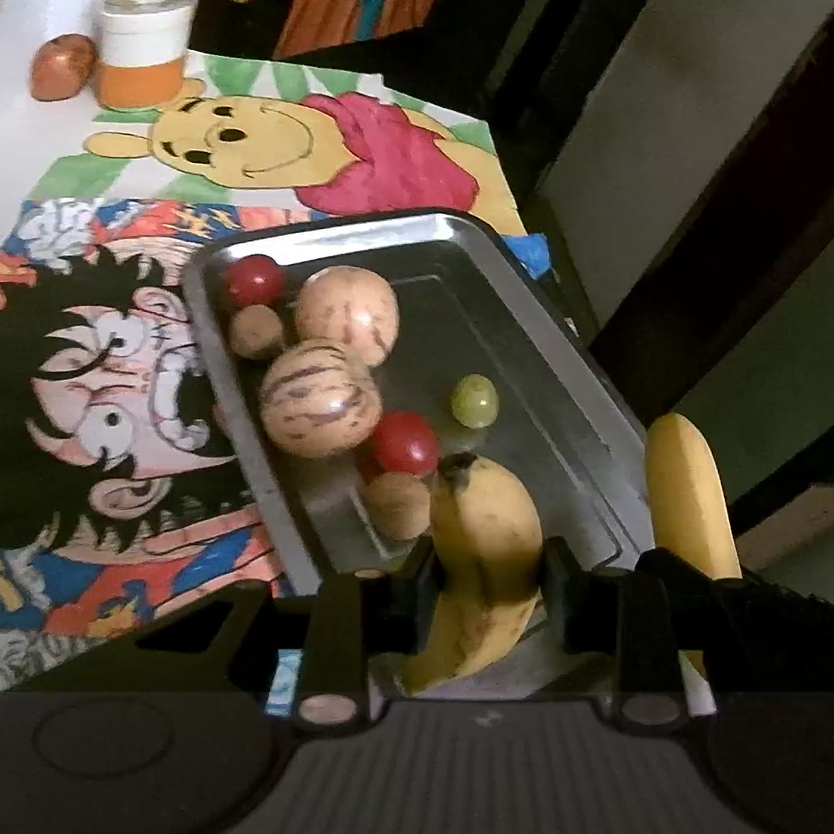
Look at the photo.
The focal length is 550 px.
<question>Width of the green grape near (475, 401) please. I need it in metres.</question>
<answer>0.025m</answer>
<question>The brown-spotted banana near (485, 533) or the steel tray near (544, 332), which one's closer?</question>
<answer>the brown-spotted banana</answer>
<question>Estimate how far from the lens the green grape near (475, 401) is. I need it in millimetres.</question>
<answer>272mm</answer>
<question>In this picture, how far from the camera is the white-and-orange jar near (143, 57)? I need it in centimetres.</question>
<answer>30.7cm</answer>
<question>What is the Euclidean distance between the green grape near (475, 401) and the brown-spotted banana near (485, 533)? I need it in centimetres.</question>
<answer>14.6cm</answer>
